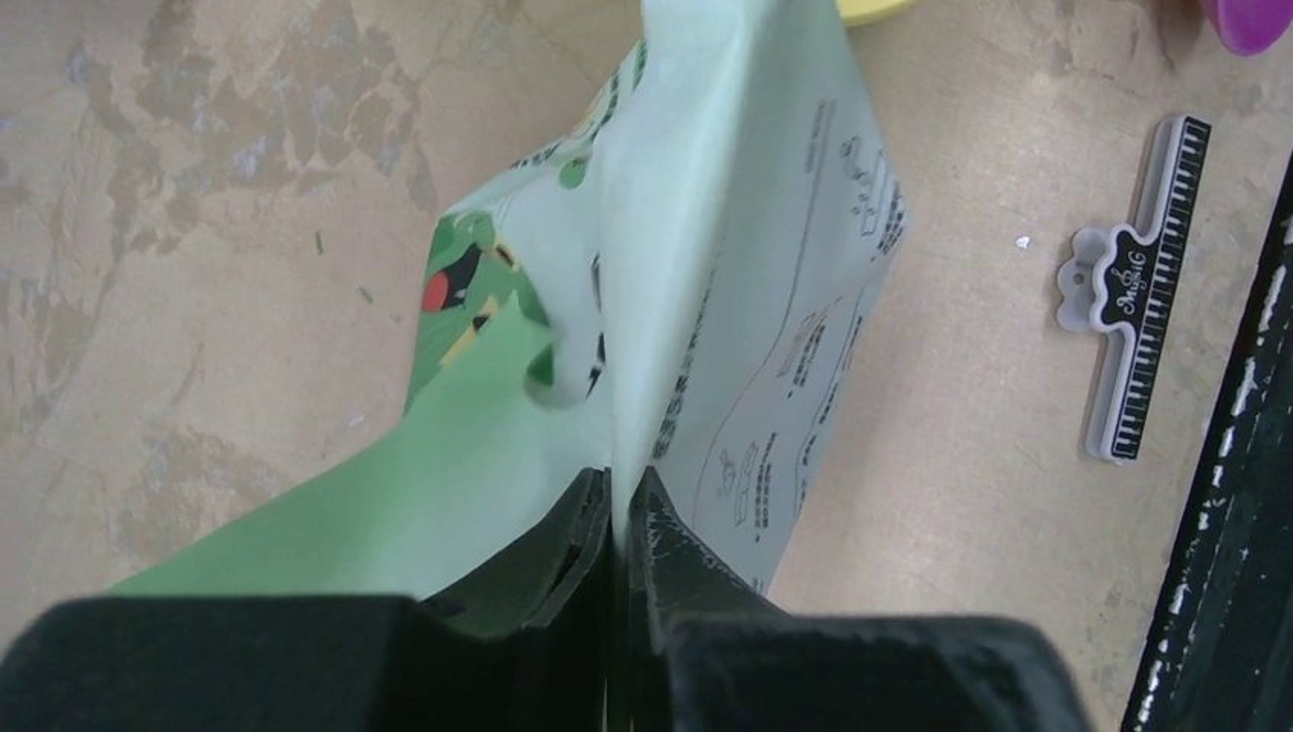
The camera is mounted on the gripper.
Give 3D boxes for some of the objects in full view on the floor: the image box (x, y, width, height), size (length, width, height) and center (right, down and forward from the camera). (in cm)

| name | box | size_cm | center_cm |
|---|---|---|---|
| black and white ruler | [1057, 116, 154, 346] | [14.4, 4.3, 2.3] | [20.1, -3.3, 27.0] |

